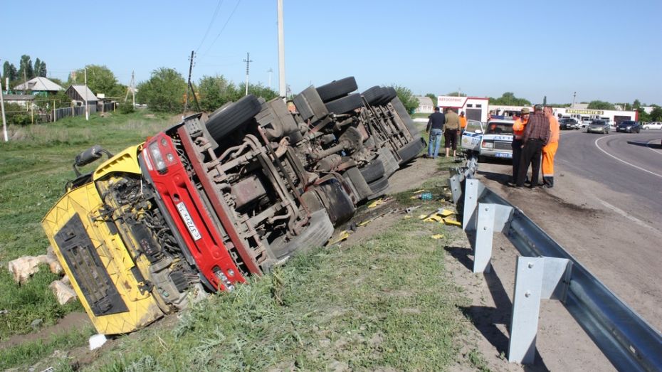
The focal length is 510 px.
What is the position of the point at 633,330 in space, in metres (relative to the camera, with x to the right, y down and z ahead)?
(1.28, 0.61, 2.14)

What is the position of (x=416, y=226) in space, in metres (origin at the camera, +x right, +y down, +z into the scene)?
(0.99, 0.47, 5.88)

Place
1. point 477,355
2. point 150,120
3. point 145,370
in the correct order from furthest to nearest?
point 150,120 > point 145,370 > point 477,355

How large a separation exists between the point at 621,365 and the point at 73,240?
5186 mm

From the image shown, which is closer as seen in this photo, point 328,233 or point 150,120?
point 328,233

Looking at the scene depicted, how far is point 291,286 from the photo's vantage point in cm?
433

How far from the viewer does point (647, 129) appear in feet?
196

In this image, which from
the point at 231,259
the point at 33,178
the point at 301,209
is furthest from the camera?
the point at 33,178

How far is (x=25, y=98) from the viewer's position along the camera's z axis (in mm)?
46812

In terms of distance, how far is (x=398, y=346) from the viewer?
119 inches

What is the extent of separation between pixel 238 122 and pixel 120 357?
117 inches

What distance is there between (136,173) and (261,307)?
2.40 metres

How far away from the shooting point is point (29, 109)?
129ft

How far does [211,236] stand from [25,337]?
285 cm

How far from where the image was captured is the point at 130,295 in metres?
5.34

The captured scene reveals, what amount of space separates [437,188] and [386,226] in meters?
2.46

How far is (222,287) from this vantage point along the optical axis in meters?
5.27

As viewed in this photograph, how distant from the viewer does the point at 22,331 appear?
20.3 feet

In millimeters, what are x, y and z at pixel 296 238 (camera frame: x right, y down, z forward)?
(-388, 591, 5691)

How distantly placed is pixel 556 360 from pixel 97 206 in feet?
15.1

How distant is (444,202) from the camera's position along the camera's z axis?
714 centimetres

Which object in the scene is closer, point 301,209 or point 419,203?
point 301,209
